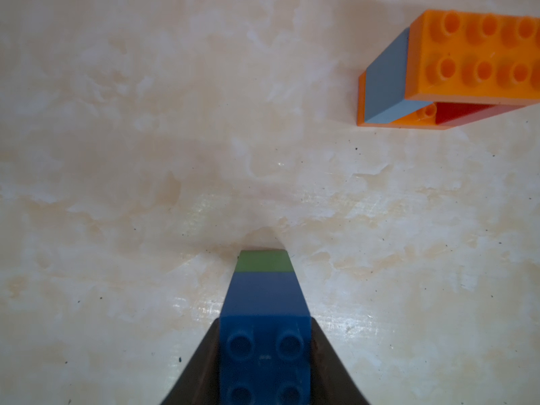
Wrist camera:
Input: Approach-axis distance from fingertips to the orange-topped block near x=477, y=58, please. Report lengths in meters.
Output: 0.048
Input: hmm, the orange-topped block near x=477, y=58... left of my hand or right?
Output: right
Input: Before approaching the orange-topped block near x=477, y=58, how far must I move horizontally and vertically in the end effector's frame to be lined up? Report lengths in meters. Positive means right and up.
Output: [+0.090, +0.094]
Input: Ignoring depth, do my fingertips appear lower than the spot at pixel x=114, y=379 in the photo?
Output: no
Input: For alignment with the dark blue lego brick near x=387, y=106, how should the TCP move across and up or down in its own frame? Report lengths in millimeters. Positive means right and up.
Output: [+65, +75]
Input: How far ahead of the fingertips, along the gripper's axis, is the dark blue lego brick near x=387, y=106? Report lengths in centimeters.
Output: 6.5
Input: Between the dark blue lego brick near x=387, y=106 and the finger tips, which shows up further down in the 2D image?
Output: the finger tips
